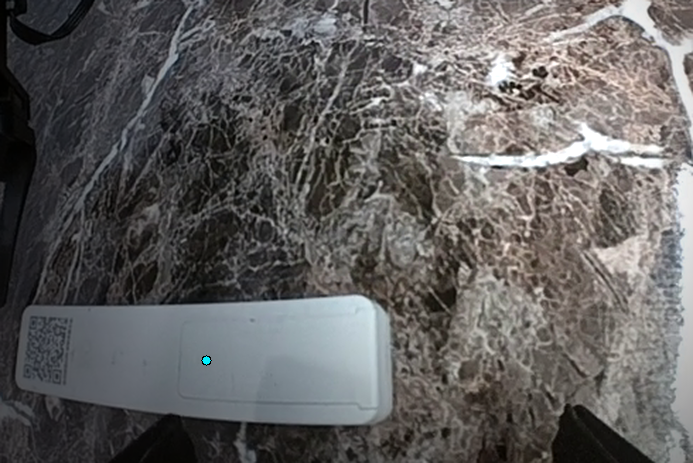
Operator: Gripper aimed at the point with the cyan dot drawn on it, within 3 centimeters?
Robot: No.
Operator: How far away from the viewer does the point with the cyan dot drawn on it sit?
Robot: The depth of the point with the cyan dot drawn on it is 13.1 centimeters.
